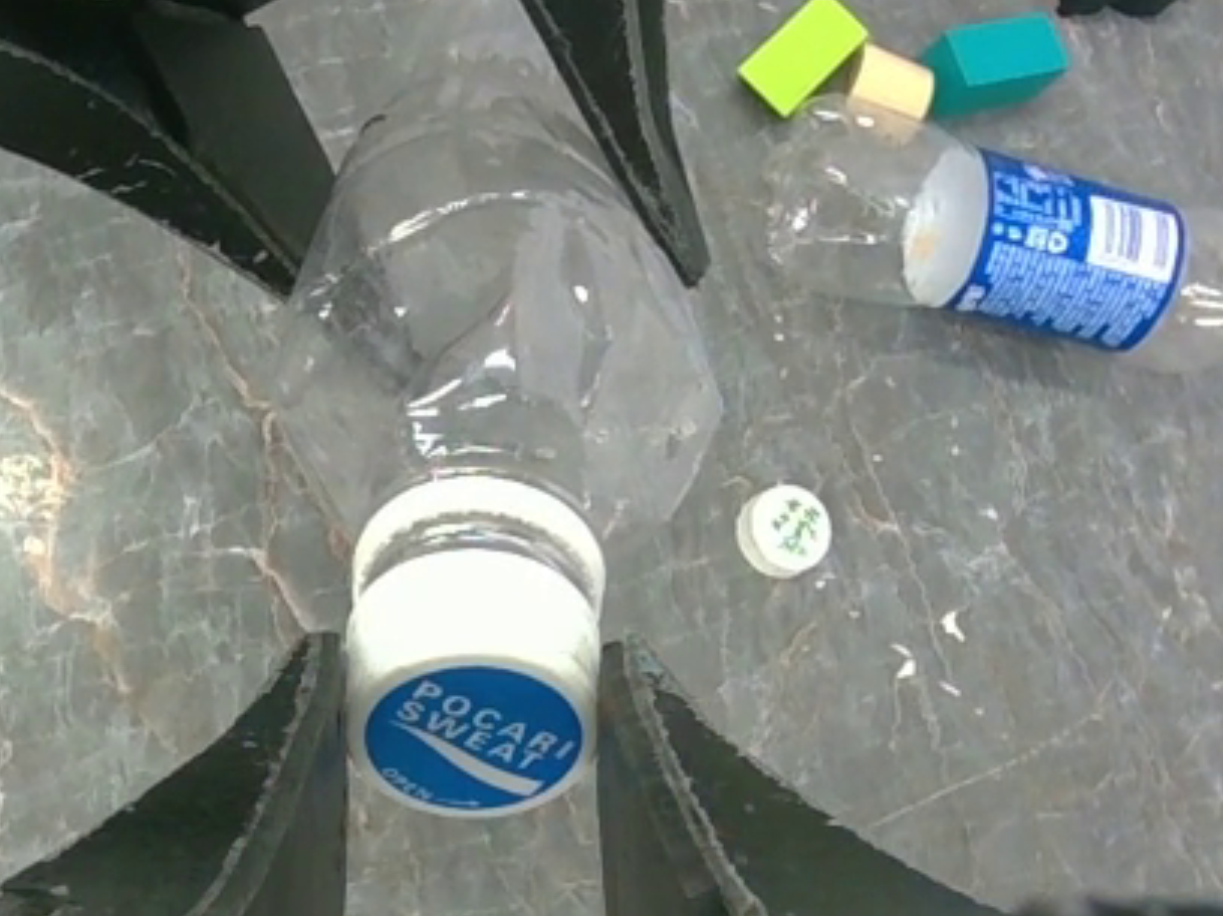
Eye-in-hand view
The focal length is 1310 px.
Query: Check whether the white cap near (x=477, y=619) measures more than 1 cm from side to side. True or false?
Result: true
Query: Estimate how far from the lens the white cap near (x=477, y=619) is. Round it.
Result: It's roughly 14 cm from the lens.
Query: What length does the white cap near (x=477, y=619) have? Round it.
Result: Looks like 4 cm.
